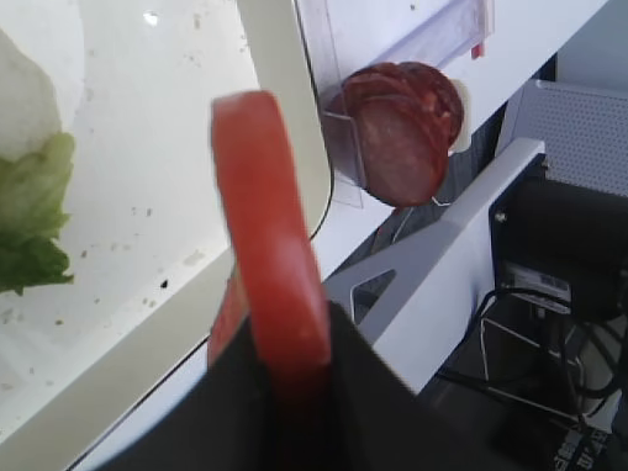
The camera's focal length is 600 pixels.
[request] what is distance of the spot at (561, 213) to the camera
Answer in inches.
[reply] ~16.7in
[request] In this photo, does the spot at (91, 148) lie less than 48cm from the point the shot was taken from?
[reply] Yes
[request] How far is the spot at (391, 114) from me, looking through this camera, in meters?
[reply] ~0.256m
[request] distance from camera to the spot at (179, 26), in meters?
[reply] ~0.222m
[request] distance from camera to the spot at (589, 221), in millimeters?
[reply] ~413mm
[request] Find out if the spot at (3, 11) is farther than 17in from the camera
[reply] No
